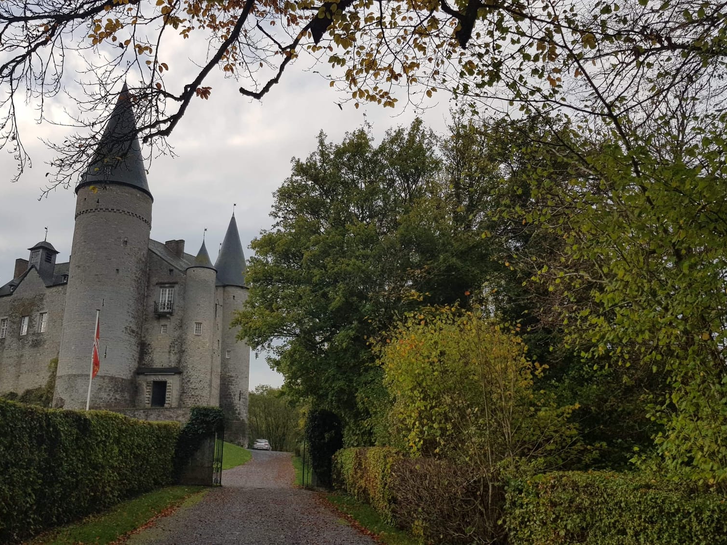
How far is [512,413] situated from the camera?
880 centimetres

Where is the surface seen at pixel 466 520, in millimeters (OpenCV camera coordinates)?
(1320, 3215, 8048)

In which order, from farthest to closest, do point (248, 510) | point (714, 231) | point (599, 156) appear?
point (248, 510)
point (599, 156)
point (714, 231)

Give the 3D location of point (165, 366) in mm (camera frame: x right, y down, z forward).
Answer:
(-12710, 6078, 38504)

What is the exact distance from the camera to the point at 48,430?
970 cm

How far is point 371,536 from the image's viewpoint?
10.3 meters

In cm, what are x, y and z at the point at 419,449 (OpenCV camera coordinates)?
(93, 296, 1034)

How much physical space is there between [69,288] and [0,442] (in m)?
30.9

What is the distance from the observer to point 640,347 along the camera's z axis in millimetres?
7021

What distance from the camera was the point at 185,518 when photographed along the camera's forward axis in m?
11.7

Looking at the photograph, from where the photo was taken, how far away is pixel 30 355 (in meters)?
41.6

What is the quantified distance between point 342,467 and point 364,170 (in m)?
10.3

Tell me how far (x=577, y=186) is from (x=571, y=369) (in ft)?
25.3

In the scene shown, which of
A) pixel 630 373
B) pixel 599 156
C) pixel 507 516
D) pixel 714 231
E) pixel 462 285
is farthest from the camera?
pixel 462 285

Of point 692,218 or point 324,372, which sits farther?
point 324,372

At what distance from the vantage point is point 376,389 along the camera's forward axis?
53.2 feet

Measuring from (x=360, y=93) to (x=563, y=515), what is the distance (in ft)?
15.6

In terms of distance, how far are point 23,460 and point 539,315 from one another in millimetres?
9934

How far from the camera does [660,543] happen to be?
4.71 meters

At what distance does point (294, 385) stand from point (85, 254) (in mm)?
21209

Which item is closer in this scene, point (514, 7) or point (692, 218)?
point (692, 218)

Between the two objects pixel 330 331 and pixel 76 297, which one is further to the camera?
pixel 76 297

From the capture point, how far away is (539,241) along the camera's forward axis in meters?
14.2
